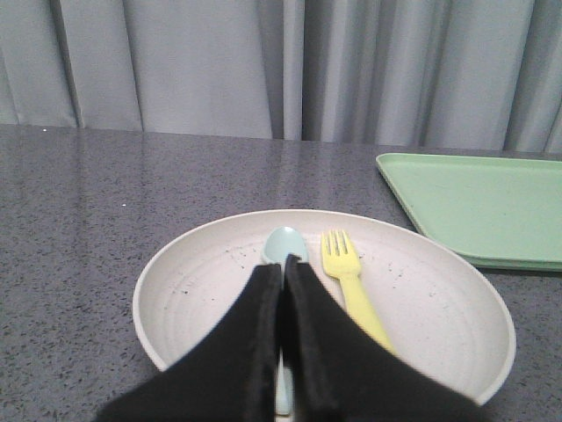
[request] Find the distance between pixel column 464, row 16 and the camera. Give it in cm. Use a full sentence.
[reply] The z-distance from the camera to pixel column 464, row 16 is 61.1 centimeters.
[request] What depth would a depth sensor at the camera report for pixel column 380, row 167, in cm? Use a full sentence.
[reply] Measured from the camera, pixel column 380, row 167 is 50.2 centimeters away.
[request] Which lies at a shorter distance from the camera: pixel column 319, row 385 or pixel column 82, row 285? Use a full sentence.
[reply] Checking pixel column 319, row 385 against pixel column 82, row 285, the one with less depth is pixel column 319, row 385.
